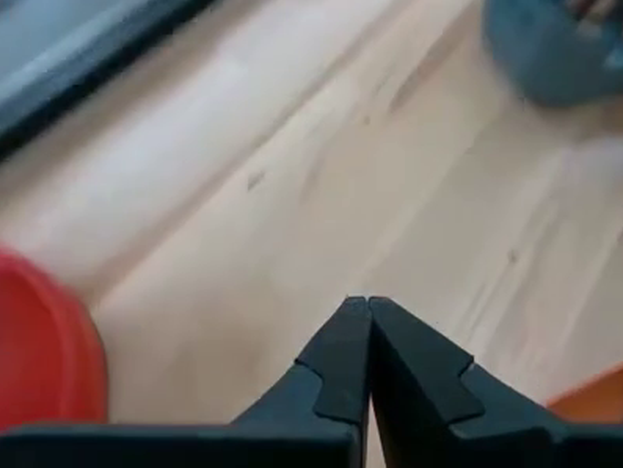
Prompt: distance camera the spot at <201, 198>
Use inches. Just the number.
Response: 10.3

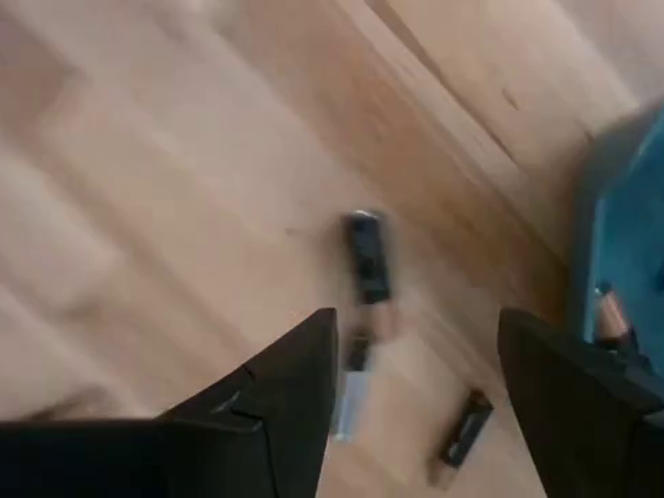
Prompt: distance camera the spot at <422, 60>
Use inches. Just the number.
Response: 5.9

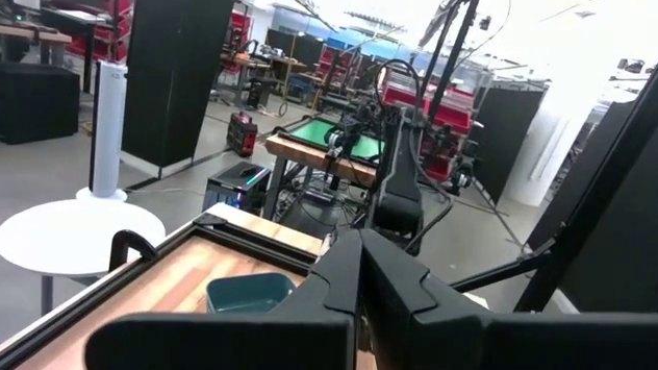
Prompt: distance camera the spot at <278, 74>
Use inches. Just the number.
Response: 225.6

